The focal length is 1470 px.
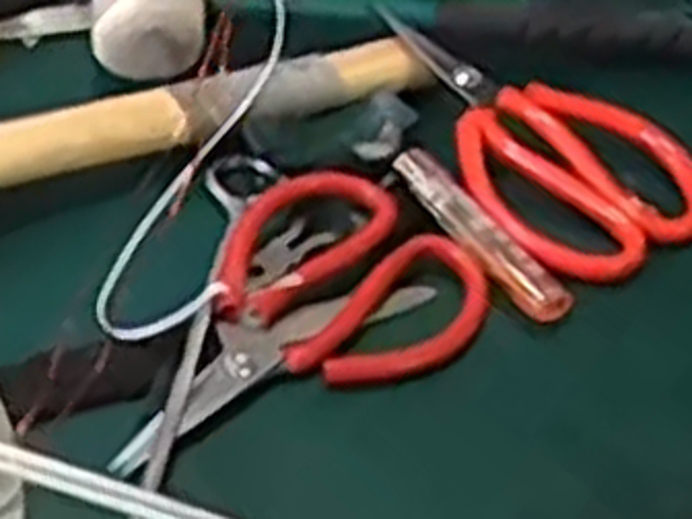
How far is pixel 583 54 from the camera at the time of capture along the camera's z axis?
64.2 cm

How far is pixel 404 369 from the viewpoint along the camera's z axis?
0.518 meters

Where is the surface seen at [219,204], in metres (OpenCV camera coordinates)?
(-0.049, -0.021, 0.571)

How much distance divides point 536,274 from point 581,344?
3.0 cm

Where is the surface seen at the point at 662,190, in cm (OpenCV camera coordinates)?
(12.6, -2.8, 59.8)

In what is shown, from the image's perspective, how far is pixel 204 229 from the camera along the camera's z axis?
569 mm

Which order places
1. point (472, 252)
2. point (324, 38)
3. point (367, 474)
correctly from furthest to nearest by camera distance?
point (324, 38), point (472, 252), point (367, 474)

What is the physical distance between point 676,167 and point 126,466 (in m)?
0.269

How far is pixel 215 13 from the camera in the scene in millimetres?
626

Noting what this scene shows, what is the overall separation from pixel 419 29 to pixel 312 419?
0.215 m

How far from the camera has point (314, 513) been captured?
0.492 metres

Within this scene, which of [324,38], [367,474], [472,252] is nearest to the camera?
[367,474]

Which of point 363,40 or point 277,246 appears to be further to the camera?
point 363,40

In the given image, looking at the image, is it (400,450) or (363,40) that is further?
(363,40)

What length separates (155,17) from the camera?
610 mm

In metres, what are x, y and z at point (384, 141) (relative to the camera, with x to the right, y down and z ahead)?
(0.015, -0.048, 0.603)

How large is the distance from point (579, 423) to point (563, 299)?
45 millimetres

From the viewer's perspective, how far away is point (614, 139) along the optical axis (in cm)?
60.9

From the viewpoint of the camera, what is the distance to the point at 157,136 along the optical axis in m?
0.568

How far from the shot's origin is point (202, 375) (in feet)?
1.629

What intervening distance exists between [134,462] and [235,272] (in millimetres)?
86

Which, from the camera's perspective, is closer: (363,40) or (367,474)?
(367,474)

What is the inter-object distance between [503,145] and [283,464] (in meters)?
0.172
